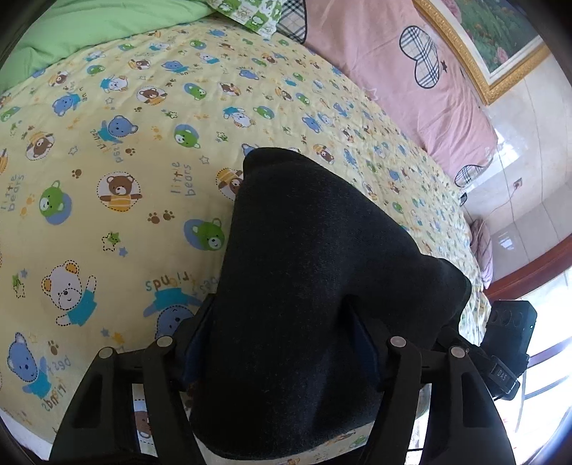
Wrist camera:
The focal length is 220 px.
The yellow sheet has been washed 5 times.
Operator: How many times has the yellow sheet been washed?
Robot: 5 times
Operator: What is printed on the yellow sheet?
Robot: It has small cartoon animals, including bears, printed all over it.
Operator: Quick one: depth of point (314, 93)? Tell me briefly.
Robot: Maybe 34.4 cm.
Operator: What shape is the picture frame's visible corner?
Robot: It is an angular corner with straight edges.
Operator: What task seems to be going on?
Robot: Handling black fabric on a bed
